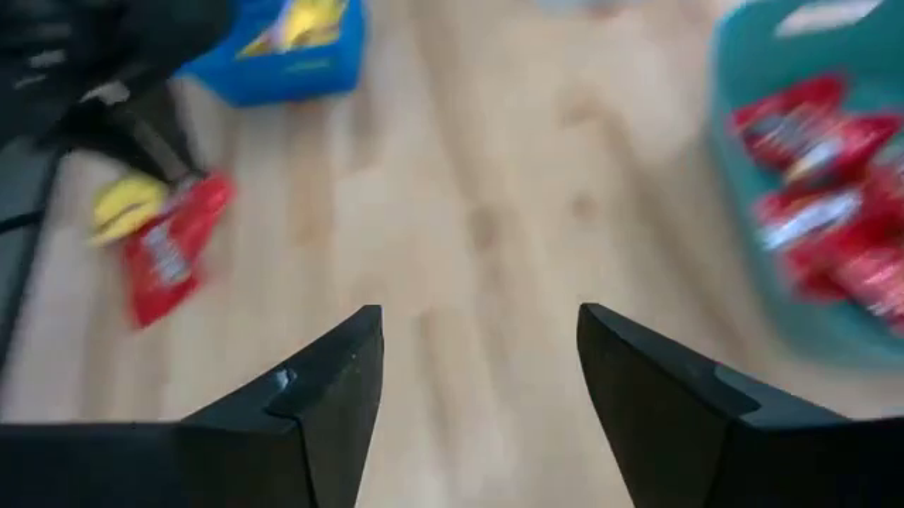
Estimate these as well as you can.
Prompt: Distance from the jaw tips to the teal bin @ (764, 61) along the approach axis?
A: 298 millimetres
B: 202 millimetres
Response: B: 202 millimetres

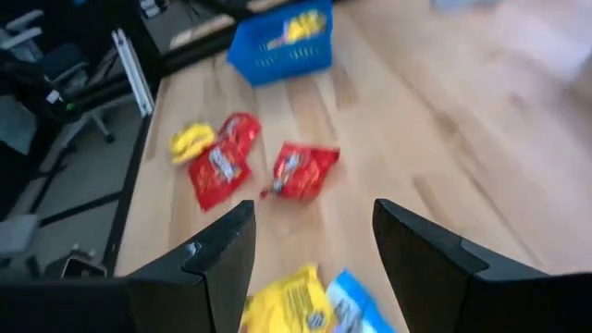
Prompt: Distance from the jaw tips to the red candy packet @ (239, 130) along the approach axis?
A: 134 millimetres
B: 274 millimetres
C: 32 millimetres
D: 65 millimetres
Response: B: 274 millimetres

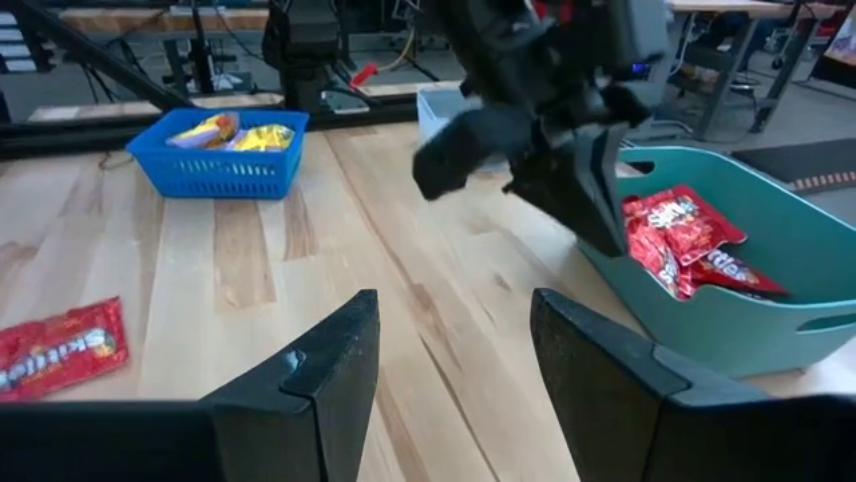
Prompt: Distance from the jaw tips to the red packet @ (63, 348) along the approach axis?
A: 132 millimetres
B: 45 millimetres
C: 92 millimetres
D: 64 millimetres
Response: A: 132 millimetres

